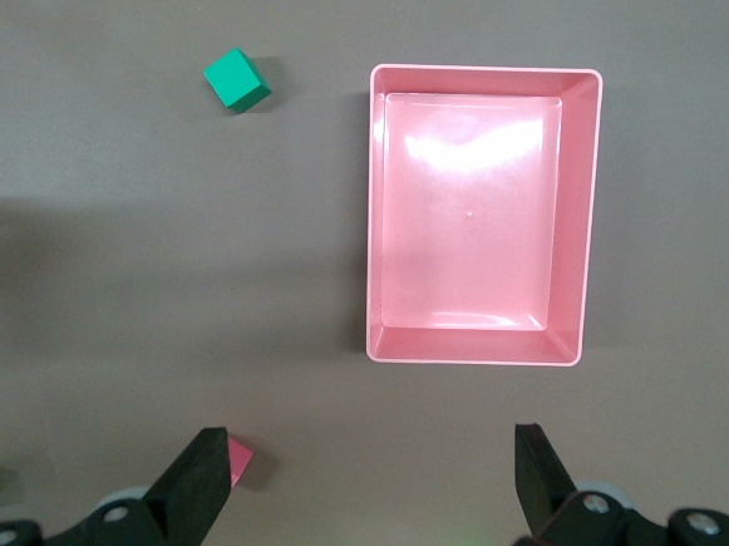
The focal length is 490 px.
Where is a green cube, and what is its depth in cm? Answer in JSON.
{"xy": [235, 78], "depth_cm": 54.9}
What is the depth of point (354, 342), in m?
0.650
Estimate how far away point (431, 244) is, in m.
0.629
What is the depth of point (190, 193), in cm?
62.0
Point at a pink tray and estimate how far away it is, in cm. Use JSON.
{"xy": [483, 152], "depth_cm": 60.8}
